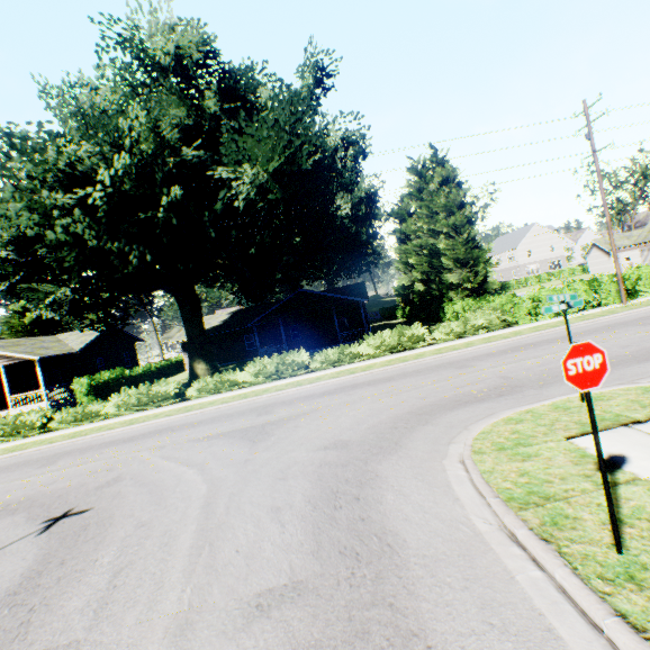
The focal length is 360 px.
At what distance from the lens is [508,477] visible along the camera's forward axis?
5.71 meters

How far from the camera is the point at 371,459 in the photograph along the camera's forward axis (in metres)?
7.73

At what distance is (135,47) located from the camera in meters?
21.5

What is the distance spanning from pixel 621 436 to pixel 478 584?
414 centimetres

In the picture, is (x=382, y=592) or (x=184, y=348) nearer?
(x=382, y=592)

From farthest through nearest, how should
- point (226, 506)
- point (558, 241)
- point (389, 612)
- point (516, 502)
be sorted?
point (558, 241) → point (226, 506) → point (516, 502) → point (389, 612)

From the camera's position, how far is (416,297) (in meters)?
42.3

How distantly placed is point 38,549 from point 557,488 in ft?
30.4

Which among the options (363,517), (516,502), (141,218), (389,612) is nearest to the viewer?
(389,612)

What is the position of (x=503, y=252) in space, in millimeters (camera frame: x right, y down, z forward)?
(39064, -15855, 76845)

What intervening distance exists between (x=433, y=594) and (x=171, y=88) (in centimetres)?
2616

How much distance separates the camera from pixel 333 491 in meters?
6.73

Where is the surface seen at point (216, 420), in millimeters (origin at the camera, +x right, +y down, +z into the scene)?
(-4318, 3799, 14694)

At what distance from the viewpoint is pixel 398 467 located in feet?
23.3

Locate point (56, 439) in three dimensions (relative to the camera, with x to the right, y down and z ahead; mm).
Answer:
(-12665, 5395, 17697)

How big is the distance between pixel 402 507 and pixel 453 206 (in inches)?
1223

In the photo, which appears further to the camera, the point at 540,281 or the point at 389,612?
the point at 540,281

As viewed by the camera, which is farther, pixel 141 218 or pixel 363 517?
pixel 141 218

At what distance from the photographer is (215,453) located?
34.4 ft

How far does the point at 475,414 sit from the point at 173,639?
7.30 metres

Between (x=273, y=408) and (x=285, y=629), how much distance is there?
10457mm

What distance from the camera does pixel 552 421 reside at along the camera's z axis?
7.34 metres

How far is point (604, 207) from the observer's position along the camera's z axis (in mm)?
19895
